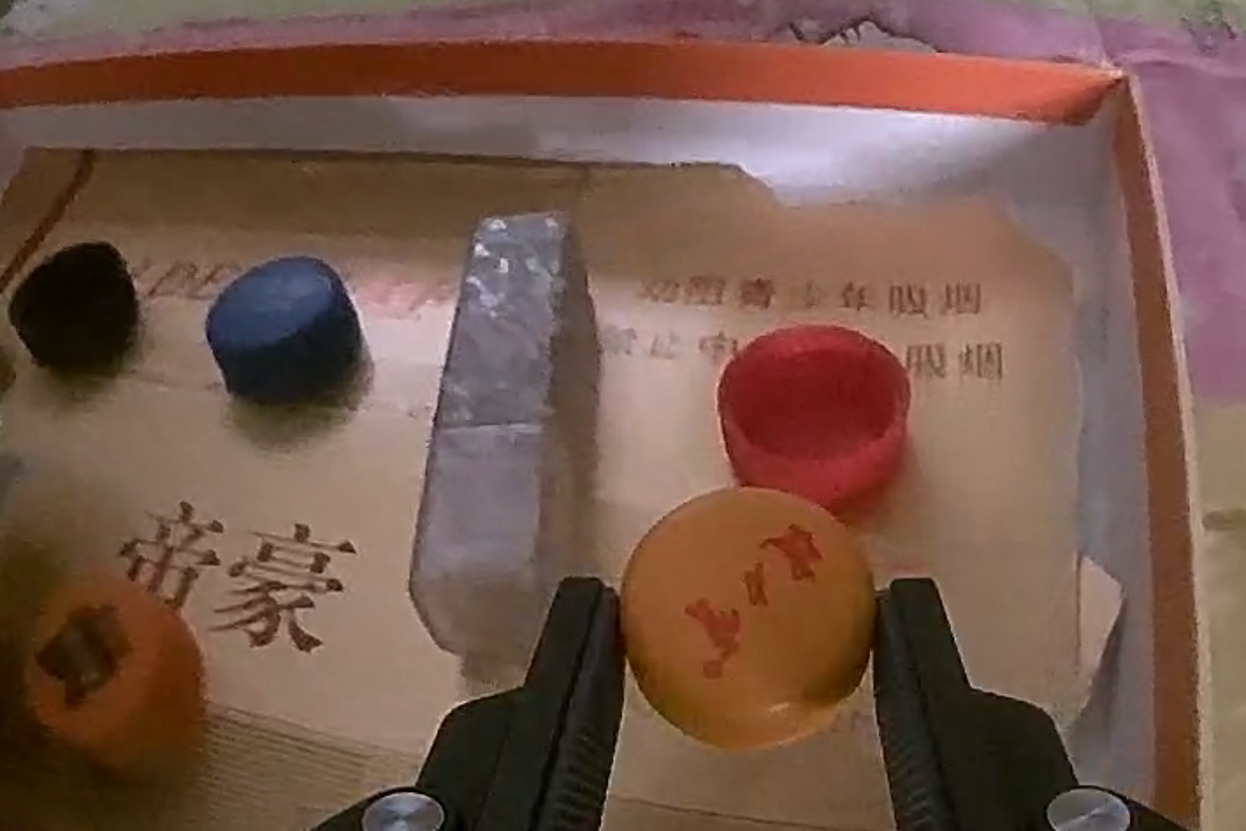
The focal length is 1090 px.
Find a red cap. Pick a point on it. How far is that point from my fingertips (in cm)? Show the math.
Where the fingertips would meet: at (765, 629), depth ≈ 12.9 cm
Red cap: at (809, 399), depth ≈ 17.2 cm
Ahead = object depth - fingertip depth = 17.2 - 12.9 = 4.3 cm
Right of the fingertips ≈ 0.7 cm
Down from the fingertips ≈ -2.5 cm
Straight-line distance = √(ahead² + right² + down²) = √(4.3² + 0.7² + (-2.5)²) = 5.0 cm
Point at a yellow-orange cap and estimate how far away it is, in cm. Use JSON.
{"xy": [751, 598], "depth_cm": 11.7}
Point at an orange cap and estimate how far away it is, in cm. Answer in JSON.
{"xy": [116, 684], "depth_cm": 14.1}
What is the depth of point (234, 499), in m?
0.179
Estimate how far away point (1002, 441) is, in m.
0.177
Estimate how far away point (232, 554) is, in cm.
17.1
